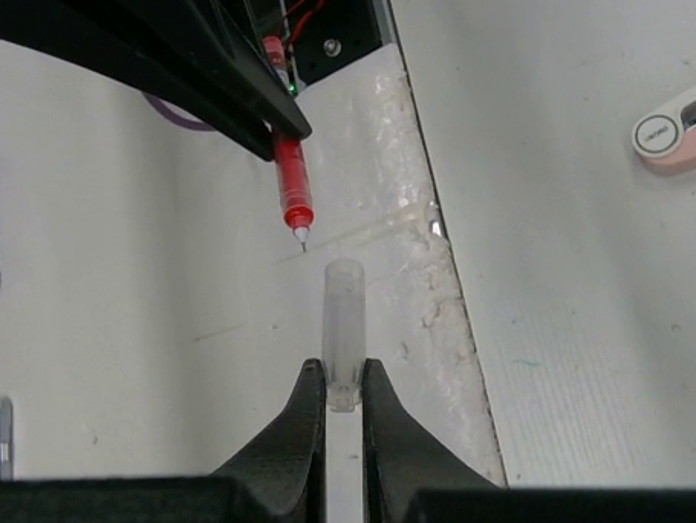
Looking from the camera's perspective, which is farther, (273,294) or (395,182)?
(273,294)

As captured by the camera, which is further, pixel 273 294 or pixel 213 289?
pixel 213 289

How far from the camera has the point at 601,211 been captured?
353 mm

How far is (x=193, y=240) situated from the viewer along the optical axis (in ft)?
1.682

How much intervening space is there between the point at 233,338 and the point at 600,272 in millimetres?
275

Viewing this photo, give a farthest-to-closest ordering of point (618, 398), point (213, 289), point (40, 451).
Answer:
point (40, 451)
point (213, 289)
point (618, 398)

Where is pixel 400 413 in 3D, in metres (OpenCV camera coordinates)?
(0.009, 0.027, 0.106)

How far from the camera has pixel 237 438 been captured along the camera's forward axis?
460mm

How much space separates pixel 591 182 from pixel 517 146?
0.172 ft

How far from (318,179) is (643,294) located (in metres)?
0.236

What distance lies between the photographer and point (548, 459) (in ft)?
1.144

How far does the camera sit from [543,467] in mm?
350

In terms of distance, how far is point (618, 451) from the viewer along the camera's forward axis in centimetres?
33.0

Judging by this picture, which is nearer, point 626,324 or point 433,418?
point 626,324

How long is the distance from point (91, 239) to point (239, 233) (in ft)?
0.620

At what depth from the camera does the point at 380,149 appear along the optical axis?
0.431 metres

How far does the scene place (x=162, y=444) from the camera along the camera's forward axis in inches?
19.70

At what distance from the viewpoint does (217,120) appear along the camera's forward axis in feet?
0.612

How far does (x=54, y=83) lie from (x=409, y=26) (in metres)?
0.418

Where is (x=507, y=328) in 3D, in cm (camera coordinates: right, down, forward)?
(9.9, 4.2, 37.3)

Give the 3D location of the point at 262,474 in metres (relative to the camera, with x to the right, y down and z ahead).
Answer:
(-0.011, 0.028, 0.078)

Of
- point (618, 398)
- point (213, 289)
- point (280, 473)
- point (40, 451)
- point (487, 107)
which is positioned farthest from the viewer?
point (40, 451)

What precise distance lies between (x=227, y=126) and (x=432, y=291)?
234 millimetres
